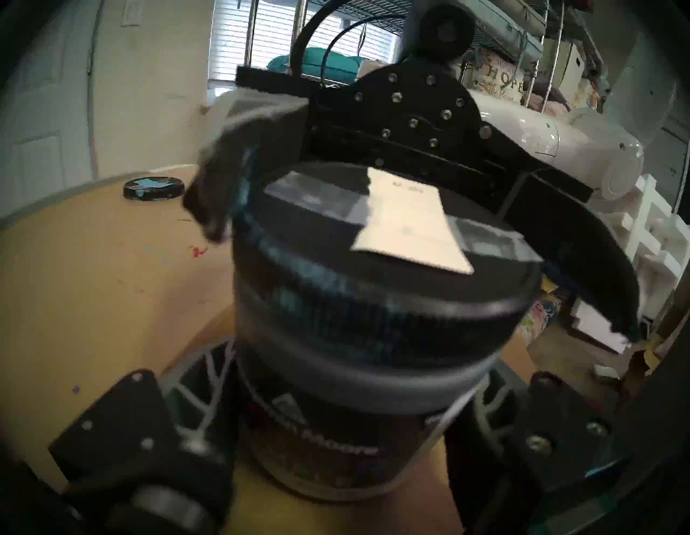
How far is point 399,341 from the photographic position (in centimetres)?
4.3

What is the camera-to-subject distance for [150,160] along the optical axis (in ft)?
2.771

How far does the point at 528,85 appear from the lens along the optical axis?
3.565ft

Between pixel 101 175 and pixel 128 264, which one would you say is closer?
pixel 128 264

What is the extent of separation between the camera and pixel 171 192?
282 mm

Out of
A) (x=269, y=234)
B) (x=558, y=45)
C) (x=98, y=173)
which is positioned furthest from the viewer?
(x=558, y=45)

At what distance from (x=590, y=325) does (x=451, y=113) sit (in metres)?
2.019

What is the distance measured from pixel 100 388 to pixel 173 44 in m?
1.105

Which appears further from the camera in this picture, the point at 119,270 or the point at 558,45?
the point at 558,45

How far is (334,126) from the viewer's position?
11.5cm

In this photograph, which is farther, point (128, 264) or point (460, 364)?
point (128, 264)

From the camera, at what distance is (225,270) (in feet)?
0.579

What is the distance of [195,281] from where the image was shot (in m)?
0.159

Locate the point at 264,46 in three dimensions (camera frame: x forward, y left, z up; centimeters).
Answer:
(89.7, 31.0, 85.8)

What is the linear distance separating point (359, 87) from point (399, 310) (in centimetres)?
11.2

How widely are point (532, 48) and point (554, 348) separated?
156.2 cm

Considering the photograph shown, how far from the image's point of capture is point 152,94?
744 mm

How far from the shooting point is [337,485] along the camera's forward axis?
0.067 meters

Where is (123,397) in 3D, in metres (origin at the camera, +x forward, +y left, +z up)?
(0.059, 0.059, -0.035)

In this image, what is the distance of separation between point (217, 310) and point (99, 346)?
60 mm

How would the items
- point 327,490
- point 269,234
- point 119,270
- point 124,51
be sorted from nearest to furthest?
point 269,234
point 327,490
point 119,270
point 124,51

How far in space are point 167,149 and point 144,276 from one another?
0.975 meters

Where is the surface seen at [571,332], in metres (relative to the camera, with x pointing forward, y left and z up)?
(1.527, -1.517, -0.440)
